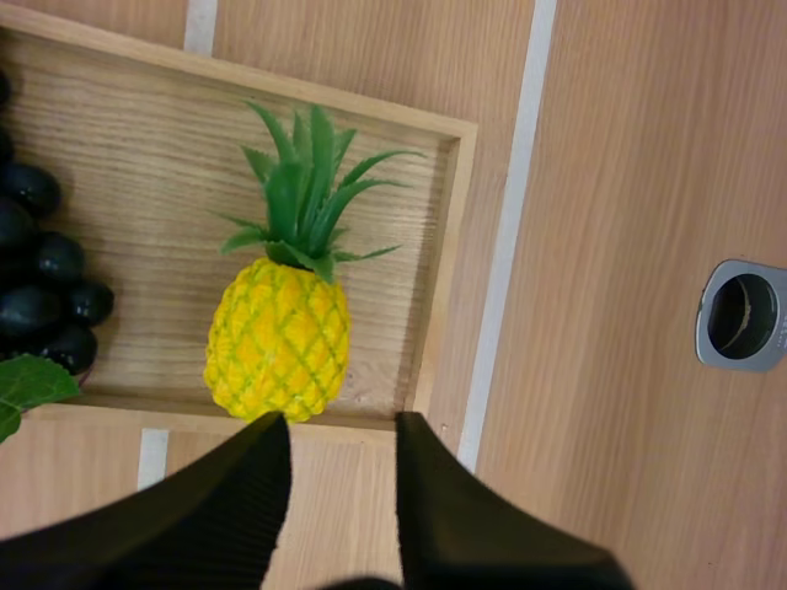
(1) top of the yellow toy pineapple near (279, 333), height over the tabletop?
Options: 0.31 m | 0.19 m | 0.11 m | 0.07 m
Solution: 0.07 m
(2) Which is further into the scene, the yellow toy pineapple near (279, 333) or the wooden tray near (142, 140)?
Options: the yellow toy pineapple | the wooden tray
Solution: the wooden tray
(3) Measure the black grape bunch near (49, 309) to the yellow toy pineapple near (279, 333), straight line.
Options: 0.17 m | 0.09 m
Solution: 0.09 m
